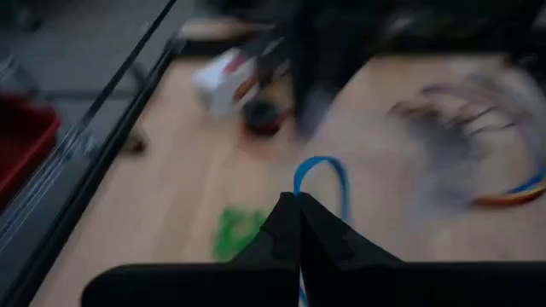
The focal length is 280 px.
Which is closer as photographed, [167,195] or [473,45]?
[167,195]

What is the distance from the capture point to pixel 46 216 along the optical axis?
1.225 ft

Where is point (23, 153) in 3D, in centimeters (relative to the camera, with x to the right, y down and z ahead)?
(-95.2, -1.1, 103.5)

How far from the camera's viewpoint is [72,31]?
7.764 feet

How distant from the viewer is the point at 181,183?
1.362 feet

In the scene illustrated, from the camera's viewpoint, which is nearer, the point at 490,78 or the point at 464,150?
the point at 464,150

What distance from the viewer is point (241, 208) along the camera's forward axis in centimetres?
38.0

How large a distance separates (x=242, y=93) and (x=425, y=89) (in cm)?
33.9

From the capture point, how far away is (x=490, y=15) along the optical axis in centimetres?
13.1

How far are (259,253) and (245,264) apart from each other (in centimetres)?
2.7

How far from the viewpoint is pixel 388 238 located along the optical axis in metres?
0.340

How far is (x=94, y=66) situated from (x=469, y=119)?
228.5cm

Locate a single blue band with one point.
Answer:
(318, 159)

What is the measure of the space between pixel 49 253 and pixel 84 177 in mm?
115

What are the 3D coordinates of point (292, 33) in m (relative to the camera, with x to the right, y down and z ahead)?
(0.010, -0.073, 0.165)

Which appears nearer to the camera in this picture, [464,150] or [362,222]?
[362,222]

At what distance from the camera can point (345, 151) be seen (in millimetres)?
432

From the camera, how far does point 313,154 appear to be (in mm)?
433
